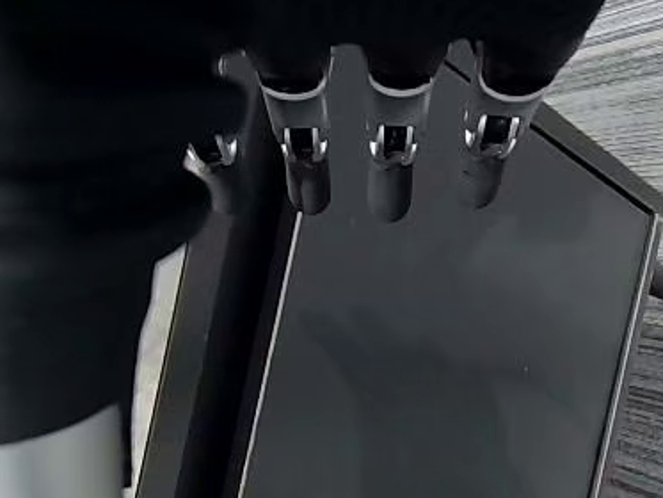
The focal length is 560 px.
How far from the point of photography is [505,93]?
12.1cm

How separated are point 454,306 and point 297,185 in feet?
0.561

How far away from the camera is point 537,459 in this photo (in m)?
0.369

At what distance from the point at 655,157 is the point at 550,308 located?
16.76 inches

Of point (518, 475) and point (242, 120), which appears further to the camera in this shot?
point (518, 475)

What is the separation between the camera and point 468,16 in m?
0.083

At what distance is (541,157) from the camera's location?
0.351 meters

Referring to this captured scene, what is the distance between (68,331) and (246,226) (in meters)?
0.173

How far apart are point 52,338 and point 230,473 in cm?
19.3

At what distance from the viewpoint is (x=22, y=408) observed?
66 millimetres

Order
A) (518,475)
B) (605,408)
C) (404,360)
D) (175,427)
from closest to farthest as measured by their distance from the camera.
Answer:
(175,427), (404,360), (518,475), (605,408)

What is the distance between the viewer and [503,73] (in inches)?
4.36

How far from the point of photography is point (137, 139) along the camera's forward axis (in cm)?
6.5

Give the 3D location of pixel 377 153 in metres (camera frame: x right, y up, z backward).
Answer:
(0.014, 0.027, -0.168)

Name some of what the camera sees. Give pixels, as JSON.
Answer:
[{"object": "dark cabinet", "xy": [409, 472]}]

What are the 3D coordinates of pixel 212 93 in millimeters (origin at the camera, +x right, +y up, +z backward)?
(-15, 19, -74)

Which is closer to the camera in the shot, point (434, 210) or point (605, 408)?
point (434, 210)

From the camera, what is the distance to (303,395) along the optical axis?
25.6cm
